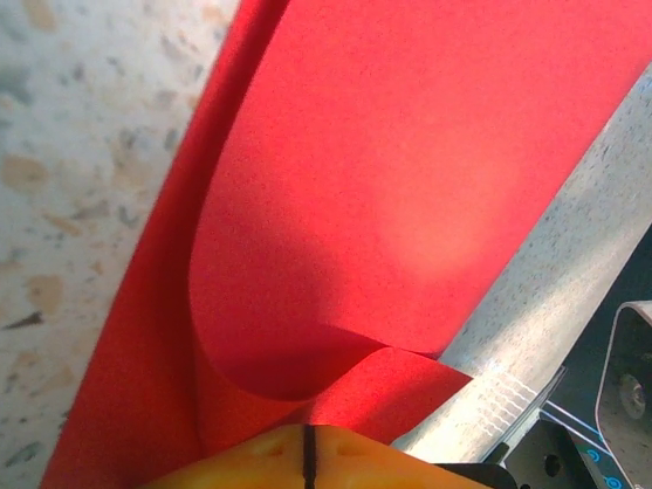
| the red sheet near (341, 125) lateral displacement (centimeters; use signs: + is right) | 0.4 |
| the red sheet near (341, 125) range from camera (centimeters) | 5.8 |
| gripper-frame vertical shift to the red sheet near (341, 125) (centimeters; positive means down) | -6.4 |
